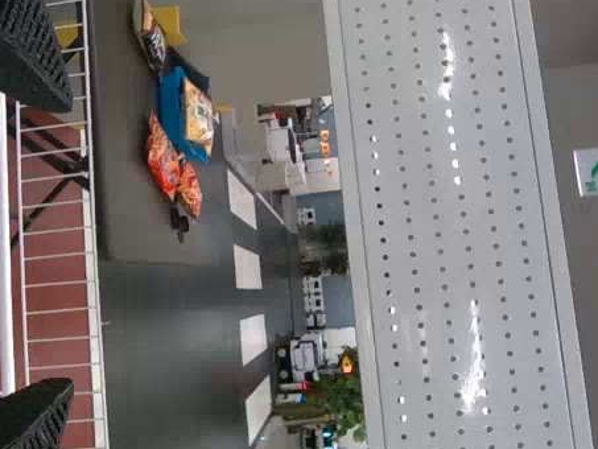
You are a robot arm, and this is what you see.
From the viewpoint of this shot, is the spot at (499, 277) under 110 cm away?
Yes.
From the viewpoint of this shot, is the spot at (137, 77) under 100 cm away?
No.
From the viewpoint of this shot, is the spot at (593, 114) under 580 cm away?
Yes.
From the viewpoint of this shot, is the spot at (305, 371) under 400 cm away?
No.
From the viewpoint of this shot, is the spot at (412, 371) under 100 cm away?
Yes.
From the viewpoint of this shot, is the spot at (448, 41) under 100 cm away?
Yes.
